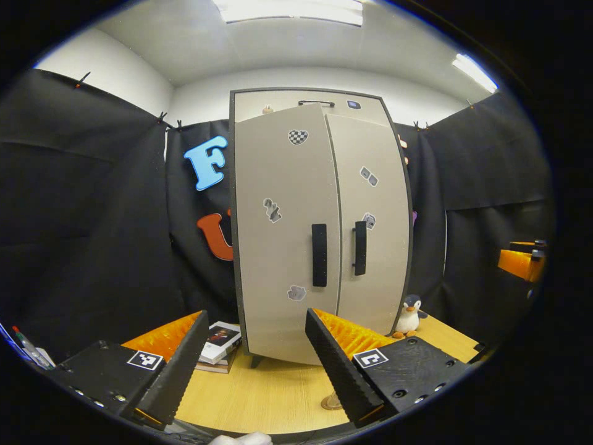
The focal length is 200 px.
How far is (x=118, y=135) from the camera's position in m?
0.527

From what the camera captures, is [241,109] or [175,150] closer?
[241,109]

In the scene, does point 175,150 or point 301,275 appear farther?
point 175,150

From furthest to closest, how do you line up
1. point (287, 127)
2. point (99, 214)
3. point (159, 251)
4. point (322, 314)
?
point (159, 251) > point (99, 214) > point (287, 127) > point (322, 314)

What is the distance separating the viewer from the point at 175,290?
93.1 centimetres

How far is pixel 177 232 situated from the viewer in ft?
3.195

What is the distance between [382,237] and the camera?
1.462ft

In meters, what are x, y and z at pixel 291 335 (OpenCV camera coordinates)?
(0.002, 0.333, 0.440)

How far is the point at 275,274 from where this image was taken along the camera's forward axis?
1.438ft

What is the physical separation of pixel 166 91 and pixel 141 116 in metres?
1.056

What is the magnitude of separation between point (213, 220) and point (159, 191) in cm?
37.1

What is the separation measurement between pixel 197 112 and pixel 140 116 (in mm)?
822

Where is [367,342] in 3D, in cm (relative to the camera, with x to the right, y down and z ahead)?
(4.8, 8.1, 9.5)

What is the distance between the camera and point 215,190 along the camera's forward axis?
102.0 cm

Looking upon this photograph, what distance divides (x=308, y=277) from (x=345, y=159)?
0.984ft

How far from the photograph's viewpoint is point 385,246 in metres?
0.452

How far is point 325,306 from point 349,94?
27.81 inches

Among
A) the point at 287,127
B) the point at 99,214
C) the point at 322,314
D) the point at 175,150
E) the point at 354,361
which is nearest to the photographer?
the point at 354,361

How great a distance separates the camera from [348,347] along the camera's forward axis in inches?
3.60

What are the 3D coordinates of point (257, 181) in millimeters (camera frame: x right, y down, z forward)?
(-88, -108, 440)

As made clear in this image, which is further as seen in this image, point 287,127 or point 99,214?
point 99,214

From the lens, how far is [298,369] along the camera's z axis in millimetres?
517

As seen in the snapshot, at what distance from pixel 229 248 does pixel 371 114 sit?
0.991m
